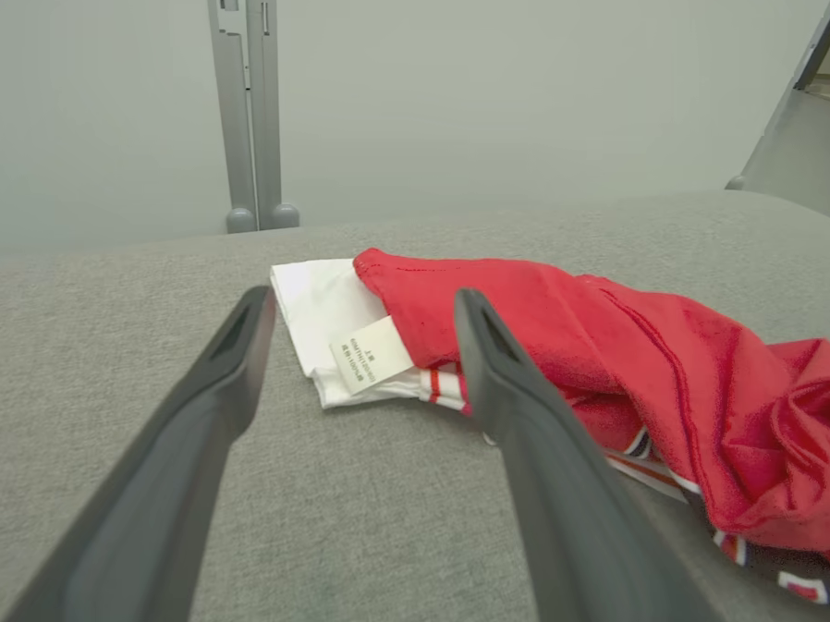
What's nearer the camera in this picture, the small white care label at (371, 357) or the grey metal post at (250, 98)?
the small white care label
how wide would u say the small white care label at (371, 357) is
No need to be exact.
3 cm
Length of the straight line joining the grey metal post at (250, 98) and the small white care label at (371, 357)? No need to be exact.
47 cm
